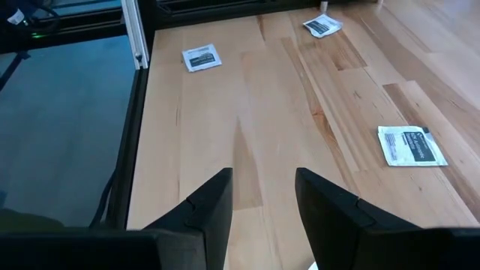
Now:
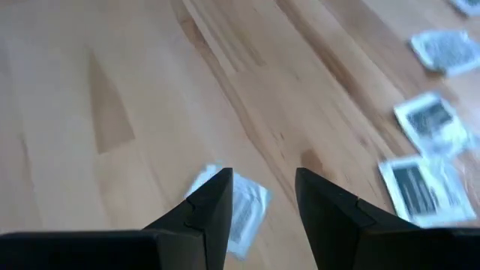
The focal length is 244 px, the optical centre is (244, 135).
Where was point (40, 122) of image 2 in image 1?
[192, 169]
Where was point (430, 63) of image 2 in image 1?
out of view
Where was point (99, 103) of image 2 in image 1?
[238, 165]
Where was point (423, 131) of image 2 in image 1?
out of view
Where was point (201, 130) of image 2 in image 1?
hidden
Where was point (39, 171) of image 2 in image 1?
hidden
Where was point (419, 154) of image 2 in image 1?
out of view
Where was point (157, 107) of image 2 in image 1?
[285, 182]
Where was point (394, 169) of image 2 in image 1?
out of view
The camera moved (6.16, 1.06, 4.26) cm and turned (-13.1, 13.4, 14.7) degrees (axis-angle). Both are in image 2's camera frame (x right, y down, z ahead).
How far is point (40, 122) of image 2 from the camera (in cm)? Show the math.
Same point in image 1: (192, 169)
Lens distortion: small
Without the rotation = (192, 169) rotated by (13.1, -13.4, -14.7) degrees = (134, 134)
Disparity in x = 134 - 40 = 94 px
Pixels from centre = 134 - 244 = -110 px
Depth = (focal length · move right - pixels from centre · move ahead) / disparity = (244 · 6.16 - (-110) · 4.26) / 94 = (1503.04 - (-468.6)) / 94 = 1971.64 / 94 = 21.0 cm
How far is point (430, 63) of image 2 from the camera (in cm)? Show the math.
Same point in image 1: out of view, so can't triangulate
Depth ≈ 22.6 cm
